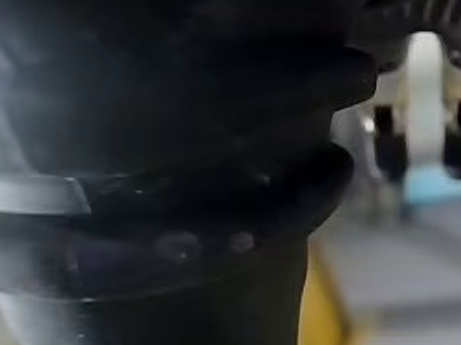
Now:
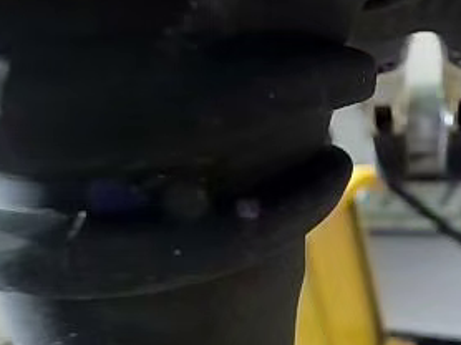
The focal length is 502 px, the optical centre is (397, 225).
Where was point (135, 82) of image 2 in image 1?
on the gripper
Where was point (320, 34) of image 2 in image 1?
on the gripper
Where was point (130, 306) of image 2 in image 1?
on the gripper
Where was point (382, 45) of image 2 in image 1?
on the gripper
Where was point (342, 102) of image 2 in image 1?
on the gripper
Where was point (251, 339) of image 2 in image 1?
on the gripper
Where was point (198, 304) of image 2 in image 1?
on the gripper
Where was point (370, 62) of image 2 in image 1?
on the gripper
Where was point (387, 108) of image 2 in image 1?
on the gripper
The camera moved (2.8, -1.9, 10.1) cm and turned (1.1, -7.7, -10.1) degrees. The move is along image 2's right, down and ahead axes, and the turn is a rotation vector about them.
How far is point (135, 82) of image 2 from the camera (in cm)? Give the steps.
In image 1: it moves with the camera, so can't triangulate
Depth ≈ 5.0 cm
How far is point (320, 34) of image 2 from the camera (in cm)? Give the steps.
In image 1: it moves with the camera, so can't triangulate
Depth ≈ 6.7 cm
